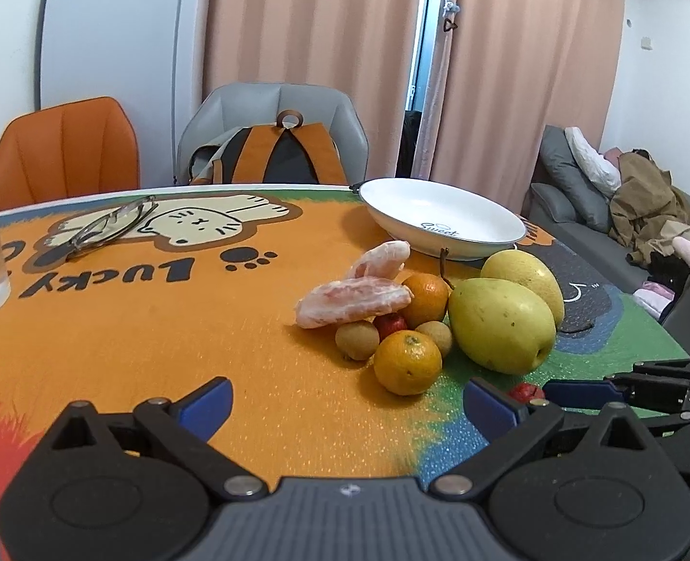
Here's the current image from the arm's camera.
Tell me if the spot at (470, 163) is beyond 400 cm from the camera.
A: Yes
B: No
=> B: No
Straight-line distance, the shallow white bowl at (442, 217) to the orange cartoon-cat tablecloth at (160, 340)?
A: 37.6 cm
B: 18.7 cm
C: 75.4 cm
=> A: 37.6 cm
Straight-line distance, the small orange tangerine at (408, 362) to the spot at (87, 115)?
A: 73.7 cm
B: 108.7 cm
=> B: 108.7 cm
For the shallow white bowl at (442, 217) and the orange cartoon-cat tablecloth at (160, 340), whose distance to the camera is larger?
A: the shallow white bowl
B: the orange cartoon-cat tablecloth
=> A: the shallow white bowl
The spot at (307, 74) is it farther from camera than the spot at (530, 171)?
A: No
B: Yes
=> A: No
From the camera, how far is the small orange tangerine at (408, 362)?
A: 27.0 cm
B: 19.0 cm
=> B: 19.0 cm
What distance is the spot at (399, 68) from the camera at?
A: 140.1 cm
B: 82.4 cm
=> A: 140.1 cm
Measure how far the spot at (307, 74) and the spot at (570, 441) are from each other.
A: 159.9 cm
B: 79.7 cm
C: 320.8 cm
=> A: 159.9 cm
